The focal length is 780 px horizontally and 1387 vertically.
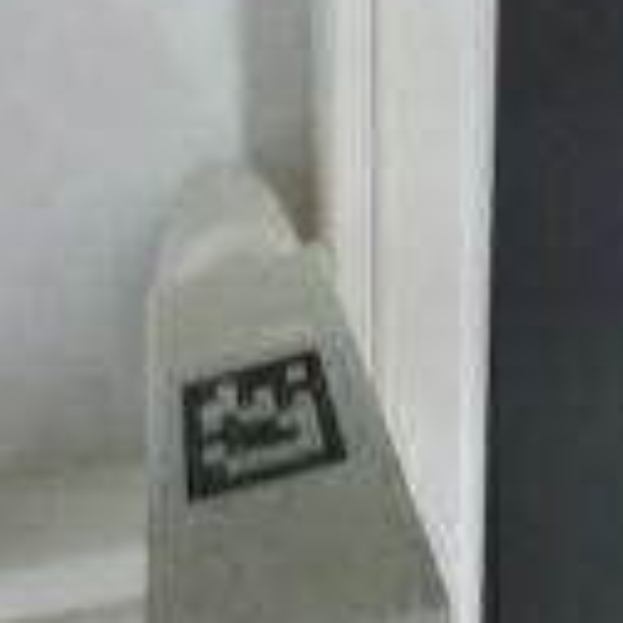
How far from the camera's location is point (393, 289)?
0.482 feet

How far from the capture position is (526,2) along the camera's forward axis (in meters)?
0.171

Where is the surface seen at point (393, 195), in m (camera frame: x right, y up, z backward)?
(0.015, 0.012, -0.144)

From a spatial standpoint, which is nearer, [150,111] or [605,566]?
[150,111]

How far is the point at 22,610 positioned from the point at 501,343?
0.110m

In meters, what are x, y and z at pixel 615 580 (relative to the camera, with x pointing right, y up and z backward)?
(0.075, -0.038, -0.201)

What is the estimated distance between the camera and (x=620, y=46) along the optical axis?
0.176 m

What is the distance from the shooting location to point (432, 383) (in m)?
0.152

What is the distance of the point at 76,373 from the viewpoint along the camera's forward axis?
167 millimetres

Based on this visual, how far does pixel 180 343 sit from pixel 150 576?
1.40 inches

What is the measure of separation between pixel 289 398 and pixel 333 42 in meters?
0.048

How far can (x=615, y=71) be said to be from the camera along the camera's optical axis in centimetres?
17.7

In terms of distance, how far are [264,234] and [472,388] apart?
0.044 meters

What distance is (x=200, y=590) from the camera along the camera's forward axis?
8.2 centimetres

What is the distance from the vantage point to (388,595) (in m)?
0.078

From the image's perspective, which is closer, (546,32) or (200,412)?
(200,412)

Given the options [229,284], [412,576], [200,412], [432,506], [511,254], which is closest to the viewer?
[412,576]

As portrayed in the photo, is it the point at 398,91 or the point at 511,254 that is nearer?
the point at 398,91

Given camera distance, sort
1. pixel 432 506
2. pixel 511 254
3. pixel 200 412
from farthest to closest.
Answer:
pixel 511 254 → pixel 432 506 → pixel 200 412

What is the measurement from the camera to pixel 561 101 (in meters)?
0.176

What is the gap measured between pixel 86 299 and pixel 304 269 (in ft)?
0.198

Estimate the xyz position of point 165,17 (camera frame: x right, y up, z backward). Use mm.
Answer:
(-29, 33, -157)

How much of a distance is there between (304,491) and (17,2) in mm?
96
